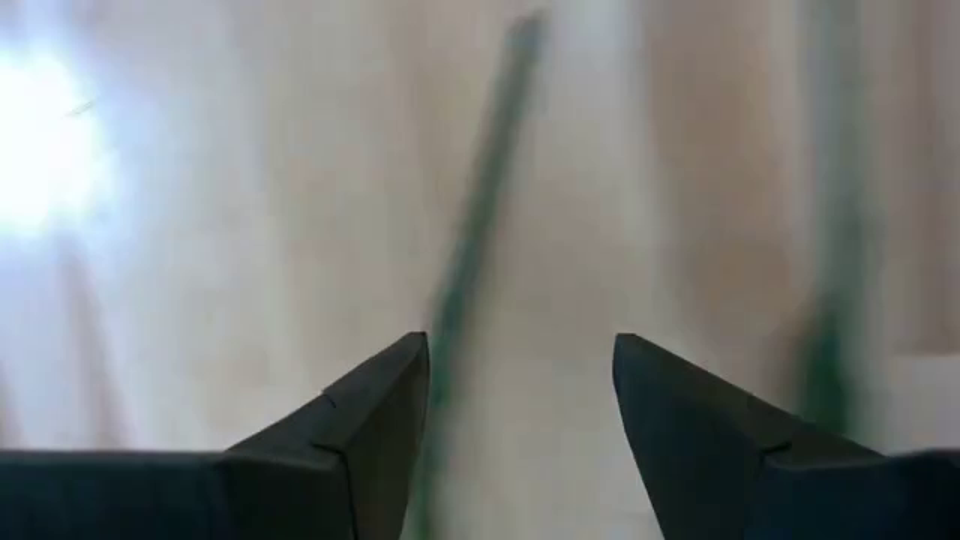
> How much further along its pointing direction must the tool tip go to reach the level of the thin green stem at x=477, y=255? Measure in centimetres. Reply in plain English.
Ignoring sideways offset, the thin green stem at x=477, y=255 is ahead of the fingertips along the tool axis by 7 centimetres.
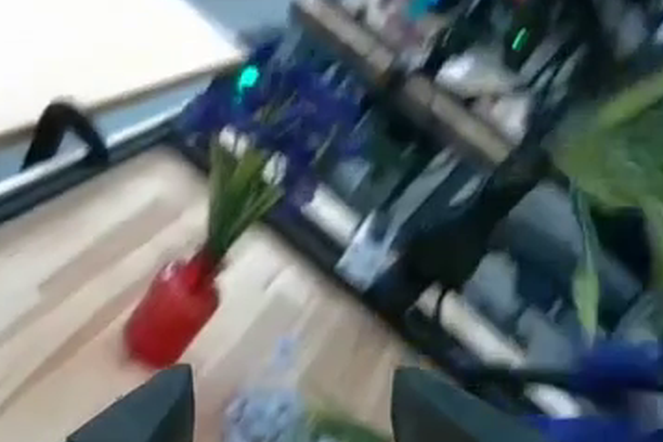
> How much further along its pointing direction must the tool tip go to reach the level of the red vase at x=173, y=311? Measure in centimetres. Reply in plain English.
Ignoring sideways offset, the red vase at x=173, y=311 is ahead of the fingertips along the tool axis by 38 centimetres.
